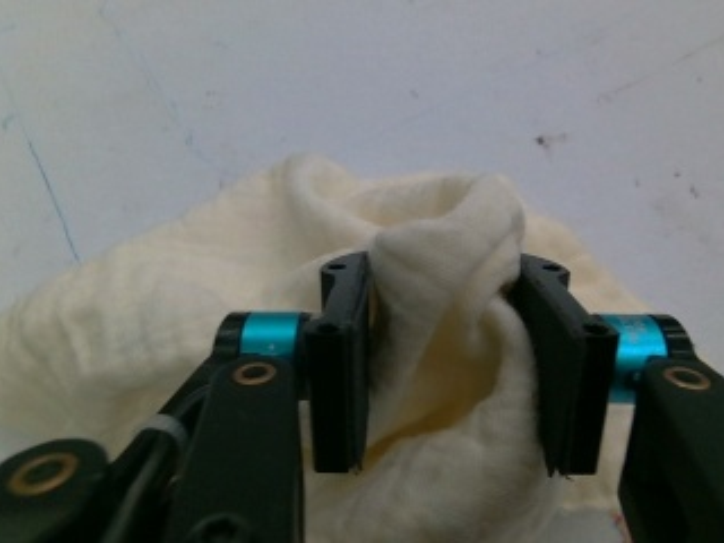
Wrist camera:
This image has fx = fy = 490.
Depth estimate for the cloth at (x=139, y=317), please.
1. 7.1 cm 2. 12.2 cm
2
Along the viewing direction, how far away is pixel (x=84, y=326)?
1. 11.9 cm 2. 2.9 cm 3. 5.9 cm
1
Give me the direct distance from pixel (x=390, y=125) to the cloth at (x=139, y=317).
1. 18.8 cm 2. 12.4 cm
2
